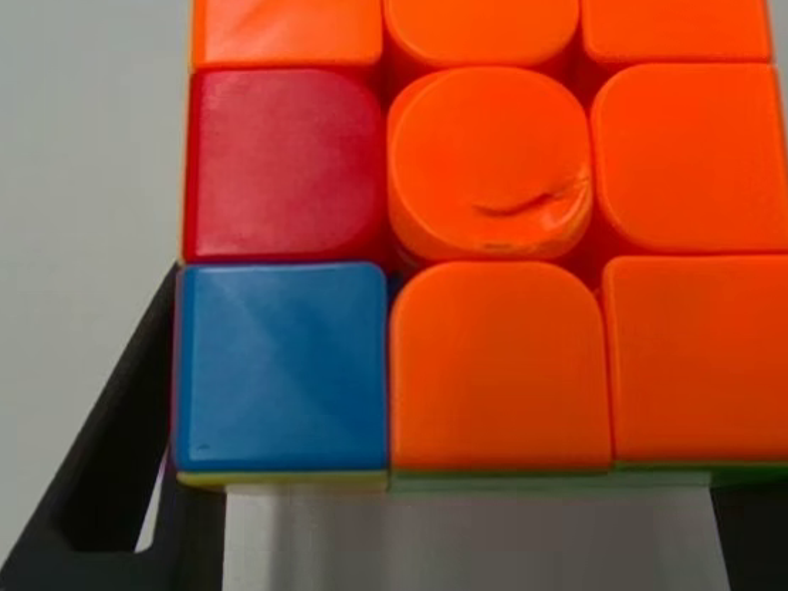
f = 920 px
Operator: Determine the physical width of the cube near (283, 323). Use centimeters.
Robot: 2.0
